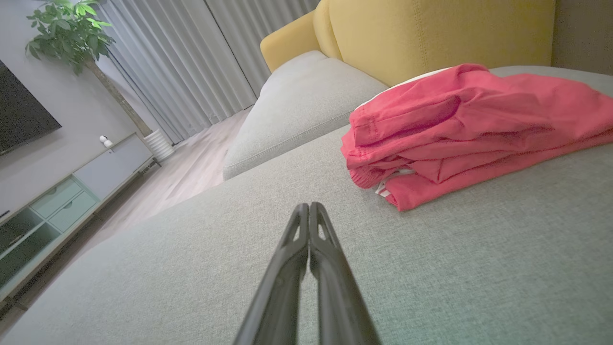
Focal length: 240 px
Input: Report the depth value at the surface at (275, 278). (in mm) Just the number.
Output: 69
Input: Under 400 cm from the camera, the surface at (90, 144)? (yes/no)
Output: Yes.
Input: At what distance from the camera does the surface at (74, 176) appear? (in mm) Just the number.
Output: 1961
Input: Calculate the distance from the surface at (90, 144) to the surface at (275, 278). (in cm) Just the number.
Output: 352.9
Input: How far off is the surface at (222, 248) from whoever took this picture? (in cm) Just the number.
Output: 28.0
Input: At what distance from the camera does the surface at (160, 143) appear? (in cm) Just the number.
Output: 321.0
